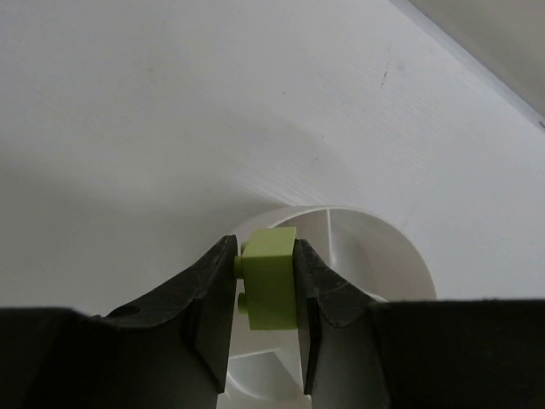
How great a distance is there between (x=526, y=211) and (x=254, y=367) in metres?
0.326

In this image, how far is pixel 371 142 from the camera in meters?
0.310

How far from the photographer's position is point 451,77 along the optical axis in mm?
338

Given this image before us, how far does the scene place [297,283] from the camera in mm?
111

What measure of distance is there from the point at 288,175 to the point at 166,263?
4.59 inches

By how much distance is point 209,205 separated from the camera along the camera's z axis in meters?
0.268

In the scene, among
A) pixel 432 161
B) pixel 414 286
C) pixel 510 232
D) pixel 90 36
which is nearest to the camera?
pixel 414 286

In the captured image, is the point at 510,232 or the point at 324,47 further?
the point at 510,232

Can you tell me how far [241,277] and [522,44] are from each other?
0.369 metres

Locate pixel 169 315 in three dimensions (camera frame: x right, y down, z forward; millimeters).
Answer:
(-21, 22, 70)

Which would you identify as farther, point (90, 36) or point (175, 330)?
point (90, 36)

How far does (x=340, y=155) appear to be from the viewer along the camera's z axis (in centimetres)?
30.1

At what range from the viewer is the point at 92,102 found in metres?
0.245

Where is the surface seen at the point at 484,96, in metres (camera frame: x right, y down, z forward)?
(0.217, -0.110, 0.351)

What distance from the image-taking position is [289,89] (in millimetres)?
287

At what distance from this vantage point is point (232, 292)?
0.127 meters

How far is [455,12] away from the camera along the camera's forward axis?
333 millimetres

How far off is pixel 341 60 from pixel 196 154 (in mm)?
151

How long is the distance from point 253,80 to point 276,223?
5.74 inches

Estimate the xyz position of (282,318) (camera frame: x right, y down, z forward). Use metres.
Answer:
(0.004, 0.044, 0.135)

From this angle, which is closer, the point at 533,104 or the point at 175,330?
the point at 175,330

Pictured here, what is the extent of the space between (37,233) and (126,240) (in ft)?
0.183

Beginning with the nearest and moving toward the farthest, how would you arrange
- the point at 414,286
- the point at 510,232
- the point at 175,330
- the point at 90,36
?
the point at 175,330
the point at 414,286
the point at 90,36
the point at 510,232
